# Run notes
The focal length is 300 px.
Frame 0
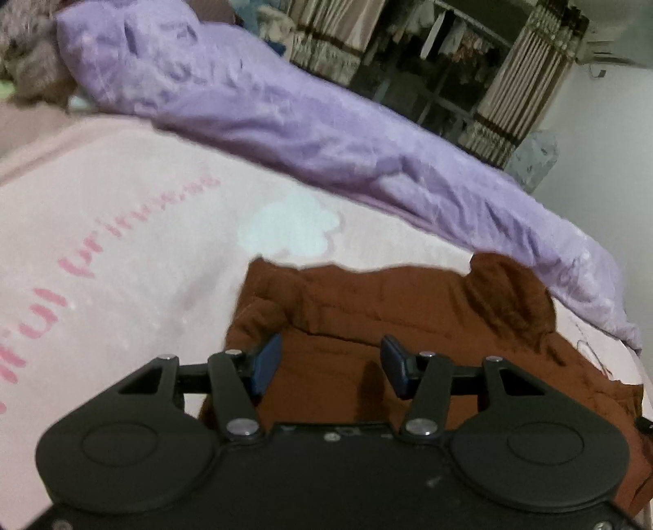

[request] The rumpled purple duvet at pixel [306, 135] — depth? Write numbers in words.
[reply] Forty-three centimetres
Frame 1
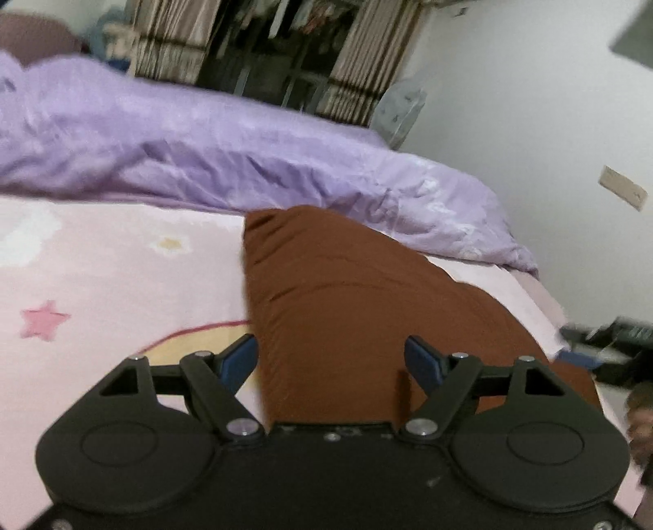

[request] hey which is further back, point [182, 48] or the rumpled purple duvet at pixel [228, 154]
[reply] Point [182, 48]
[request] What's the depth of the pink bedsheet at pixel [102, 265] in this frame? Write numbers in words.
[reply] Twenty-seven centimetres
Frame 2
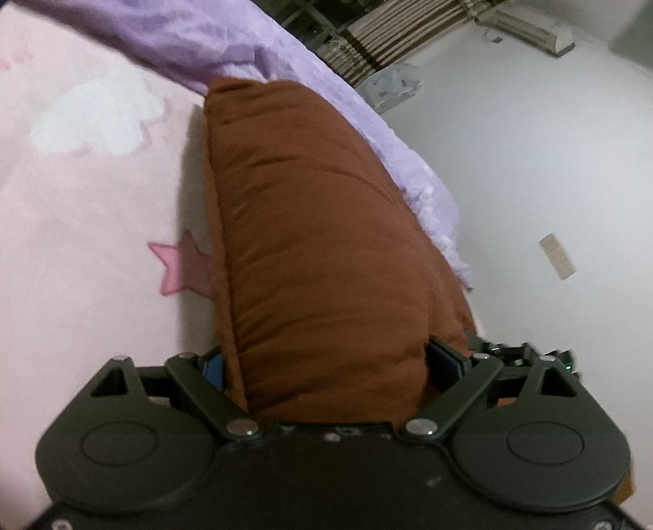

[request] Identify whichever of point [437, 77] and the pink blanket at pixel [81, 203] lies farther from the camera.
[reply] Point [437, 77]
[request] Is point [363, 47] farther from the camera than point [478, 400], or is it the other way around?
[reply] Point [363, 47]
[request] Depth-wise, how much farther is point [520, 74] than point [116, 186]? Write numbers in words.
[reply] One hundred forty-four centimetres
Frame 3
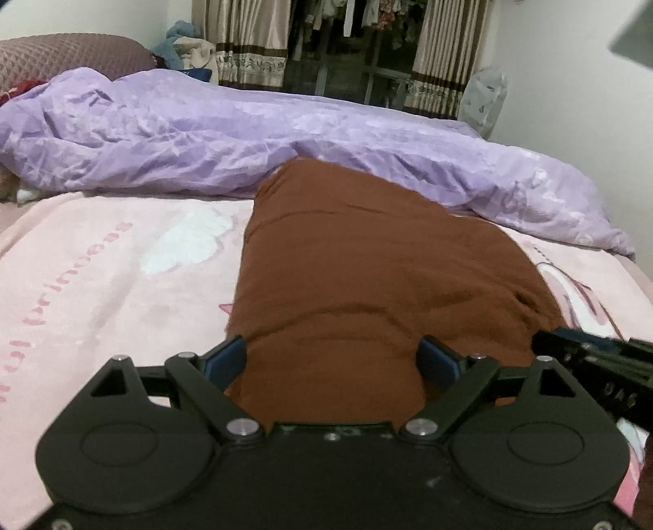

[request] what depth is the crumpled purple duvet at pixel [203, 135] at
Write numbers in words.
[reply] Fifty-two centimetres
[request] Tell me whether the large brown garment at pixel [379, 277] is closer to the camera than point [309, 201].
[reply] Yes
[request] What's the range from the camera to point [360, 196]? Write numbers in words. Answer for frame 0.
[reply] Forty-five centimetres
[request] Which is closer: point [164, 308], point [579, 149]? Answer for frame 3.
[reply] Point [164, 308]
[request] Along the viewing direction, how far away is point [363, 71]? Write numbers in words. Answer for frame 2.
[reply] Two hundred twenty-one centimetres
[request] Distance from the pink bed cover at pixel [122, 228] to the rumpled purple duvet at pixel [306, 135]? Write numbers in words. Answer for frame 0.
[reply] Thirty-one centimetres
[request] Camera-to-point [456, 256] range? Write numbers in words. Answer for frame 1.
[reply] Sixty centimetres
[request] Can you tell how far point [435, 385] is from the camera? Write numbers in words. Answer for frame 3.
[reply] Eleven centimetres
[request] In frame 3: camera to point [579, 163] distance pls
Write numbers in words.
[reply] One hundred twenty-one centimetres
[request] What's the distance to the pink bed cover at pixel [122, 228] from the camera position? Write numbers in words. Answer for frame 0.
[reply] Twenty-one centimetres
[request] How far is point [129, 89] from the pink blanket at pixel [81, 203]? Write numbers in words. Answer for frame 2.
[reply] Fourteen centimetres
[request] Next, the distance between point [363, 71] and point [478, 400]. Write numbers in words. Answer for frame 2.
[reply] Two hundred seventy-five centimetres
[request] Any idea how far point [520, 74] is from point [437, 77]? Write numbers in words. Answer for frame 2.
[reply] Seventy-four centimetres
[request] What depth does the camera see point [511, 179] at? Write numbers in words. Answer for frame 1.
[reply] One hundred thirty-seven centimetres
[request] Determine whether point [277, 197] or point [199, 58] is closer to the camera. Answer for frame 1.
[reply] Point [277, 197]
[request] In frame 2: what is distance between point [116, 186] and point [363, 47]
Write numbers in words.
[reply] Two hundred sixty centimetres
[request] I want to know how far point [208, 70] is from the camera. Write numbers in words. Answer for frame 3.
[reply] One hundred eighty centimetres
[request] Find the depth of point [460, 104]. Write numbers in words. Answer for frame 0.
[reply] Two hundred eighty-six centimetres
